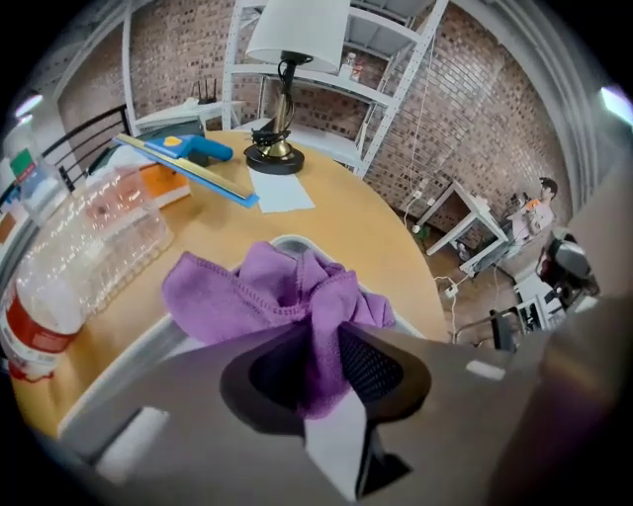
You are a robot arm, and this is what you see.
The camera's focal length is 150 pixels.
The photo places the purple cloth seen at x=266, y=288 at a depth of 10.8 cm.
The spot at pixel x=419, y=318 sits 17.6 cm from the camera.
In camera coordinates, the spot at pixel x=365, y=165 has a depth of 87.6 cm.
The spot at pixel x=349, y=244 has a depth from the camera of 21.7 cm.
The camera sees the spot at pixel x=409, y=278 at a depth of 21.3 cm.
